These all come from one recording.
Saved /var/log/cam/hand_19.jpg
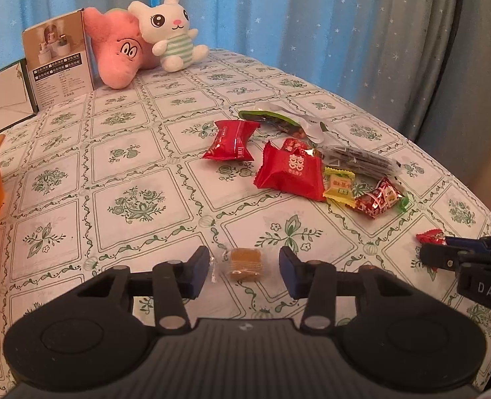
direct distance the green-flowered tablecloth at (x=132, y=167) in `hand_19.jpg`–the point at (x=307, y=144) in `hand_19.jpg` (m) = 0.186
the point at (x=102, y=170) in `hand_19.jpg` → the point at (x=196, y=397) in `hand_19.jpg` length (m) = 0.257
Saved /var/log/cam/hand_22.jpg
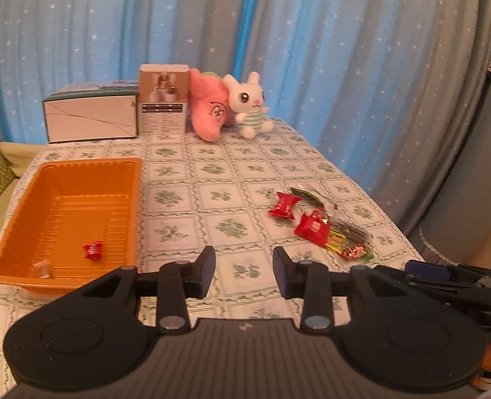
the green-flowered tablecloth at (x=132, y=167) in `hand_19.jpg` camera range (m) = 0.240
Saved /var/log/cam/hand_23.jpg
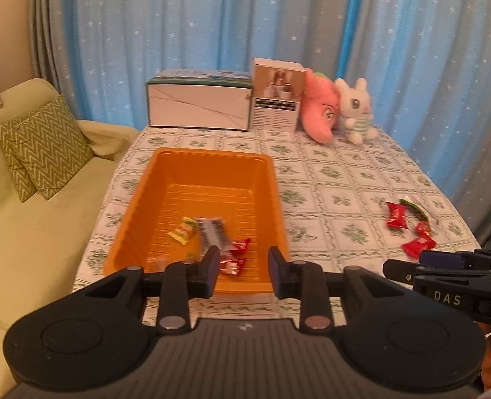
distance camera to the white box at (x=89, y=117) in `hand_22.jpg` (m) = 0.530
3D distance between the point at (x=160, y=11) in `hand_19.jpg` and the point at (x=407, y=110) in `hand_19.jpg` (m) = 1.123
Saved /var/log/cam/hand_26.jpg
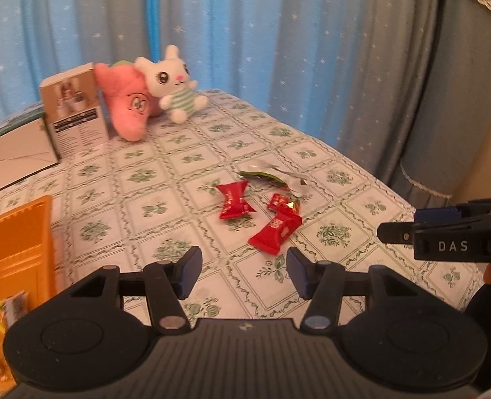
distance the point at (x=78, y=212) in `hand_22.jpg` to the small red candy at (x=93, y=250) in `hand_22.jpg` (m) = 0.117
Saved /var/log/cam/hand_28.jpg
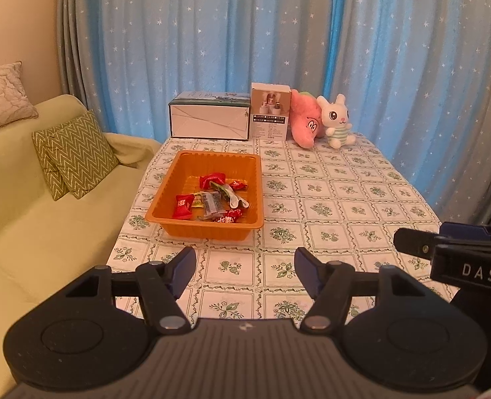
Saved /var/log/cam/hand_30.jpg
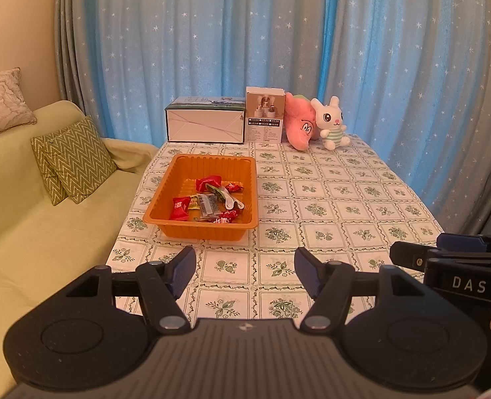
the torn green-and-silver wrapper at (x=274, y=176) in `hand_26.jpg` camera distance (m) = 0.388
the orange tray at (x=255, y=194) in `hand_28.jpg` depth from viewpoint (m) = 0.512
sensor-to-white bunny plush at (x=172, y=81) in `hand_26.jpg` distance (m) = 0.503
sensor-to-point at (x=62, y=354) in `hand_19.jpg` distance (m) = 0.039
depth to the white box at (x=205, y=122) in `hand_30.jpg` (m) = 0.816
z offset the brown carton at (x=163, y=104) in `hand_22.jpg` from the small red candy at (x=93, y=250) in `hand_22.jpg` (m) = 0.298
